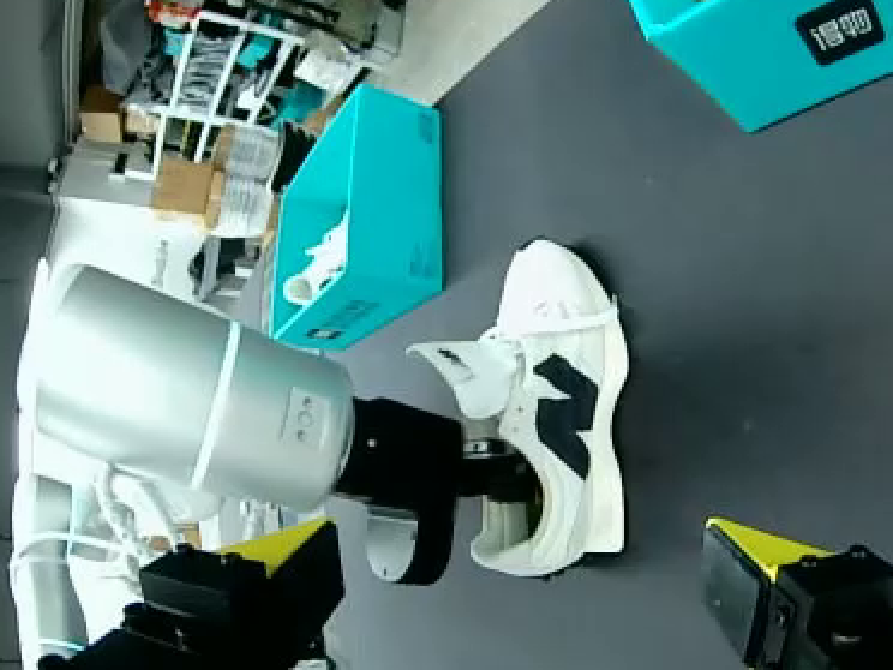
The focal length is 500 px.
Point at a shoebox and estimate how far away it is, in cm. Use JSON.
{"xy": [370, 174], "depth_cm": 60.3}
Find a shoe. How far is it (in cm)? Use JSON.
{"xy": [550, 363], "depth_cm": 40.2}
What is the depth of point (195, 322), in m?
0.222
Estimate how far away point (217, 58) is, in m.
2.635
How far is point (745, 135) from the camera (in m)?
0.348
